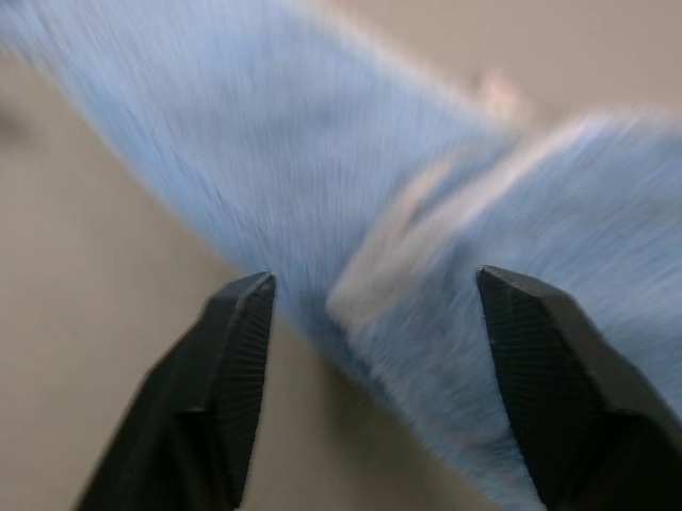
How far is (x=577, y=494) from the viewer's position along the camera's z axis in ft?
0.211

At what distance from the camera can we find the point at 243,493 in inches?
2.85

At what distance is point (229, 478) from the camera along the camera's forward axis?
0.066m

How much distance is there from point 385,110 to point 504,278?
0.285 feet

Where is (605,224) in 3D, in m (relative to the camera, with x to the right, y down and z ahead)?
(0.068, -0.008, 0.105)

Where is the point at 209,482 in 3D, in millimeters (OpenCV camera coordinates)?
(-20, 36, 65)

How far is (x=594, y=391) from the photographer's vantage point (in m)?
0.061

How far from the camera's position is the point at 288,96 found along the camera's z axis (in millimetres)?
153

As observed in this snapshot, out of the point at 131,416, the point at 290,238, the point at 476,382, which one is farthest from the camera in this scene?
the point at 290,238

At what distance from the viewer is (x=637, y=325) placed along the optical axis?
0.094 m

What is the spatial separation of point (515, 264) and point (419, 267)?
0.082 feet

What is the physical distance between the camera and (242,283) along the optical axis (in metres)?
0.092

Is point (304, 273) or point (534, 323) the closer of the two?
point (534, 323)

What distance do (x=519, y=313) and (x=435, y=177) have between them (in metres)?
0.054

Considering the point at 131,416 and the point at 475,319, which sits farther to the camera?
the point at 475,319

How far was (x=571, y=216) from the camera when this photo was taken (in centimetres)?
10.7

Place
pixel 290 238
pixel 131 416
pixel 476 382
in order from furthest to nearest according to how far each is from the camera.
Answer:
pixel 290 238 → pixel 476 382 → pixel 131 416

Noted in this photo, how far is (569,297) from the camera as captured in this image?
7.9cm

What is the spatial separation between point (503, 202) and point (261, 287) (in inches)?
2.53

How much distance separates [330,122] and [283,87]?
2.3 cm

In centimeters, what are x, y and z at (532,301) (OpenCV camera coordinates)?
(3.7, 0.9, 7.8)

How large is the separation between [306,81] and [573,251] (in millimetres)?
108
